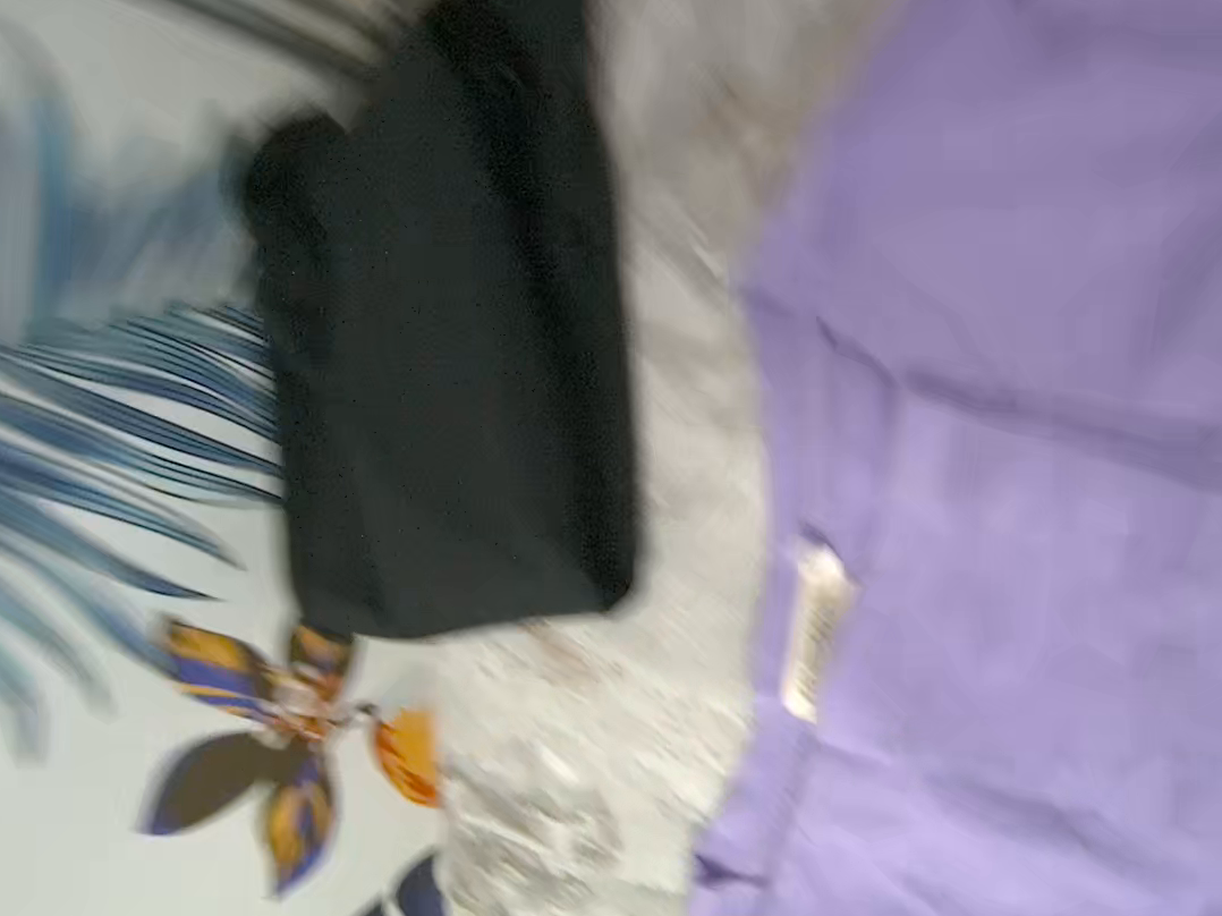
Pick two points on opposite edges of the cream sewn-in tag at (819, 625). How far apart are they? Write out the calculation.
Real size ≈ 4.8 cm
Endpoints: (807, 721), (830, 548)
Apparent size = √((830 − 807)² + (721 − 548)²) = 175 px
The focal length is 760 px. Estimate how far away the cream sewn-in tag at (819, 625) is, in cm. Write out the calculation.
Distance from the camera = focal length × real size / apparent size = 760 × 4.8 / 175 = 20.8 cm
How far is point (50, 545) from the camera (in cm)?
28.5
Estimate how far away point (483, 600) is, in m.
0.269
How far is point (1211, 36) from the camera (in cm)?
15.5
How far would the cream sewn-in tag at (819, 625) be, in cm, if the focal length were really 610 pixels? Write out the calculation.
Distance from the camera = focal length × real size / apparent size = 610 × 4.8 / 175 = 16.7 cm
